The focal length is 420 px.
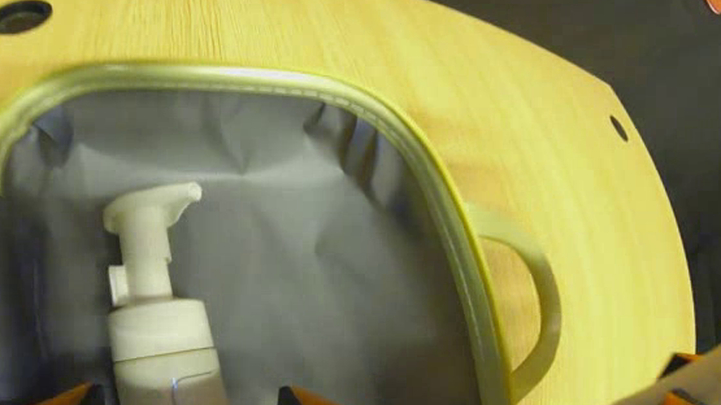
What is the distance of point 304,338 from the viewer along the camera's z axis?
0.683 ft

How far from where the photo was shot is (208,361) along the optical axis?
5.77 inches

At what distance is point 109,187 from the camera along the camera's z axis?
187 mm

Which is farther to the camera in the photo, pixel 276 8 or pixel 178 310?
pixel 276 8

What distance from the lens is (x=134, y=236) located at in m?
0.158

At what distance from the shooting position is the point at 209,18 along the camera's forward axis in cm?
31.1

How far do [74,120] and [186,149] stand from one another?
2.49 inches

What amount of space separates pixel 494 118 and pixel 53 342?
45.2 cm

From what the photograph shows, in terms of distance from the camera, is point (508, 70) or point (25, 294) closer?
point (25, 294)

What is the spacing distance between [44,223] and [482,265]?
0.218 meters

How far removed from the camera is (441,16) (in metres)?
0.507

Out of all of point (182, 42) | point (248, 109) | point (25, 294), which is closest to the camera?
point (25, 294)

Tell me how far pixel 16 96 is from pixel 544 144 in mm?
517

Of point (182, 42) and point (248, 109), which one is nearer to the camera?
point (248, 109)

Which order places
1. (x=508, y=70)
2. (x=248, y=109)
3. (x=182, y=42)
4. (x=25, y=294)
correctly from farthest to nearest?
(x=508, y=70) → (x=182, y=42) → (x=248, y=109) → (x=25, y=294)

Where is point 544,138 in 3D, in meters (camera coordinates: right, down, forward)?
(0.241, -0.091, 0.488)

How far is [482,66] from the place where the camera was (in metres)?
0.487

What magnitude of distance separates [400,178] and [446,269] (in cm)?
6.1

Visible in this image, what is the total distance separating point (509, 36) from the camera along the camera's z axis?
0.593 meters

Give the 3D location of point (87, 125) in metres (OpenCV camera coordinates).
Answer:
(-0.130, -0.047, 0.168)

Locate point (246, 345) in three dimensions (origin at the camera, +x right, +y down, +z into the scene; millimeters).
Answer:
(-53, 82, 191)

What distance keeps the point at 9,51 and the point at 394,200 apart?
0.299 meters

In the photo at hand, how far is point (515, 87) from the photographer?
507mm
